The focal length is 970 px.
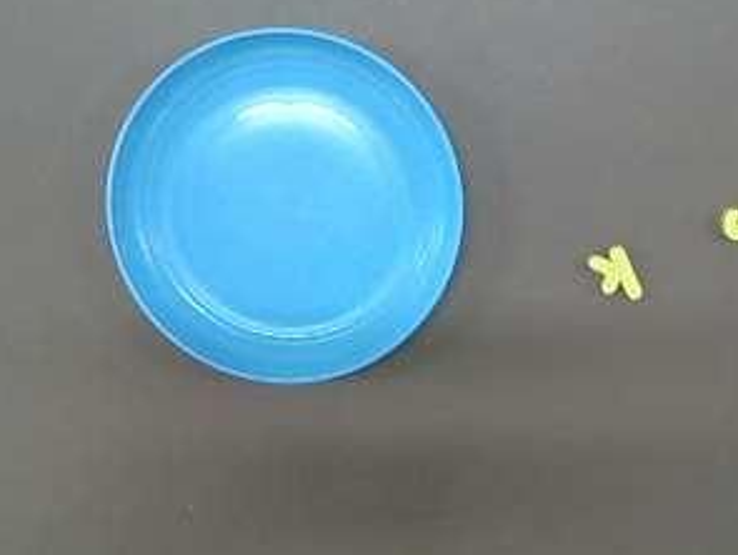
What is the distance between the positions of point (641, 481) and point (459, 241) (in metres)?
0.18

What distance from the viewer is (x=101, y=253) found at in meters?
0.57

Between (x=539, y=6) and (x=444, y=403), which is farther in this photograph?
(x=444, y=403)

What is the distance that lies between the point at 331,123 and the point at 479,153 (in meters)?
0.09

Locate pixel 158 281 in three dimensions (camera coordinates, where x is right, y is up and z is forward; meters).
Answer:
(-0.119, -0.002, 0.555)

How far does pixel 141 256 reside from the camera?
550 millimetres

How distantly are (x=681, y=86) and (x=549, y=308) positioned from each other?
147 millimetres

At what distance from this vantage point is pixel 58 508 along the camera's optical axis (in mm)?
600

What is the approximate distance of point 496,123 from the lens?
0.55 m

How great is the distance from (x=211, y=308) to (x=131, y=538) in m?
0.16

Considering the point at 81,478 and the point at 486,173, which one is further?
the point at 81,478

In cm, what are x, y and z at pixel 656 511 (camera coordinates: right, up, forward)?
(17.6, -14.3, 58.4)

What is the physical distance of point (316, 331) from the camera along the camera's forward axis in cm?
56.3

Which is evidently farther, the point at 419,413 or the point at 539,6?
the point at 419,413

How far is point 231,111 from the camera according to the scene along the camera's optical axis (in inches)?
21.52

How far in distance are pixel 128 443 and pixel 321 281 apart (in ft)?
0.51

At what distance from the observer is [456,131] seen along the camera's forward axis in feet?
1.81

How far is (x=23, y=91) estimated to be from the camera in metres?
0.56

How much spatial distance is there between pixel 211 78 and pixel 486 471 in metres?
0.28

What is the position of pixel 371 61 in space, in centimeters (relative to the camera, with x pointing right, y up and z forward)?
(0.2, 11.7, 52.3)

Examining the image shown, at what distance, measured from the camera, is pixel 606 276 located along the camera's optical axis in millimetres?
562
